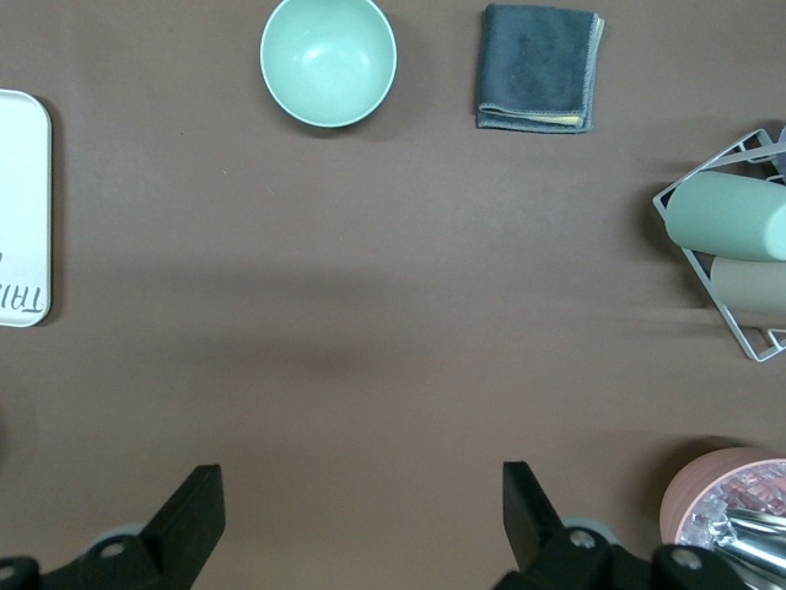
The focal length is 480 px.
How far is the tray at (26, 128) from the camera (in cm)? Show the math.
Physical size: about 26.3 cm
Opposite edges: (25, 94), (25, 326)
Size in the image = 326 - 94 = 232 px
Distance = focal length * physical size / size in the image = 480 * 26.3 / 232 = 54.4 cm
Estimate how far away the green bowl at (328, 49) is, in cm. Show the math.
Physical size: about 13.5 cm
Opposite edges: (260, 63), (396, 63)
Size in the image = 396 - 260 = 136 px
Distance = focal length * physical size / size in the image = 480 * 13.5 / 136 = 47.6 cm
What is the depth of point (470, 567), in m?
0.59
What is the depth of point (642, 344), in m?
0.55
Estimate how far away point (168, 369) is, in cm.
56.6
